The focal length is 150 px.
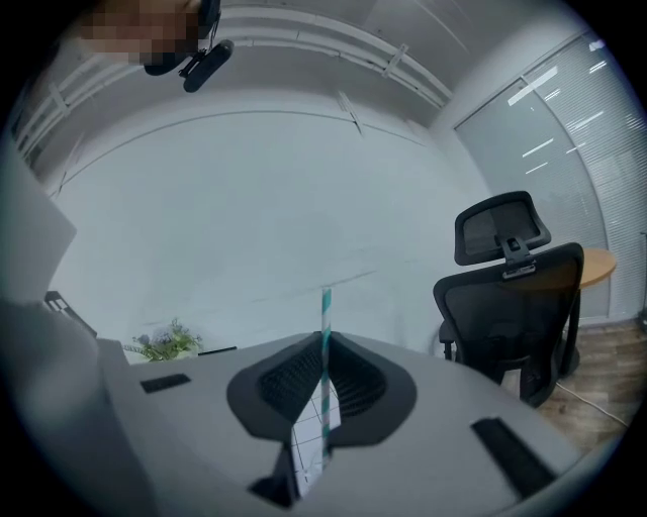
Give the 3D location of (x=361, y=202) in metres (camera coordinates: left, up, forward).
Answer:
(-0.196, 0.305, 0.794)

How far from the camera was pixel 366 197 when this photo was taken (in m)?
0.814

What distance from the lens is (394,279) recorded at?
0.761 meters

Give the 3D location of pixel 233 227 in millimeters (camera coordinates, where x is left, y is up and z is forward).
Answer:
(377, 125, 561)

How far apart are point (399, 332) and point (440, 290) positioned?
39.1 cm

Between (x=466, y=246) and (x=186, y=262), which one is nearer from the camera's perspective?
(x=466, y=246)

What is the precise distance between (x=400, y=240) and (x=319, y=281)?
0.539 meters

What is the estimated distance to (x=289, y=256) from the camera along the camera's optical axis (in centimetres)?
61.3

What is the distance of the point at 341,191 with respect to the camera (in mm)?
766

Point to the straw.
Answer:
(325, 308)

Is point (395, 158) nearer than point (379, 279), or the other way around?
point (379, 279)

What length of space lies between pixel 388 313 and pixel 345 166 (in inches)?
33.63

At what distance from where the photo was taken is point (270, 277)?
574 millimetres

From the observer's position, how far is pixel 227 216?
0.561 m

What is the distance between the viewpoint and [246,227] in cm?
57.9

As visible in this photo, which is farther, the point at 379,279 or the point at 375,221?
the point at 375,221

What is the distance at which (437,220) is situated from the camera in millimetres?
1015

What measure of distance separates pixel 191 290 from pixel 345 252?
658 millimetres
